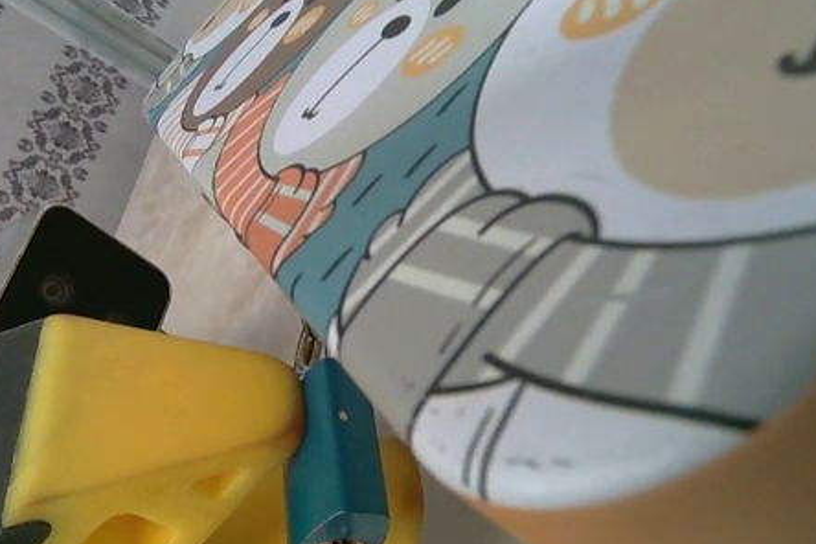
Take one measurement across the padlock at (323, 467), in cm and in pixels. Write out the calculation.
Actual size ~ 1.3 cm
Endpoints: (290, 469), (382, 466)
Size in pixels = sqrt((382 - 290)**2 + (469 - 466)**2) = 92 px
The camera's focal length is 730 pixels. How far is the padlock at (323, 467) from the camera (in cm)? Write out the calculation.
Depth = focal length * actual size / size in pixels = 730 * 1.3 / 92 = 10.3 cm
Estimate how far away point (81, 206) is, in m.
0.72
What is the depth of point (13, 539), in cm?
8.6
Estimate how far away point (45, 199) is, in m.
0.70
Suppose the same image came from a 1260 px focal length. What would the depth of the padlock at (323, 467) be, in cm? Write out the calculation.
Depth = focal length * actual size / size in pixels = 1260 * 1.3 / 92 = 17.8 cm
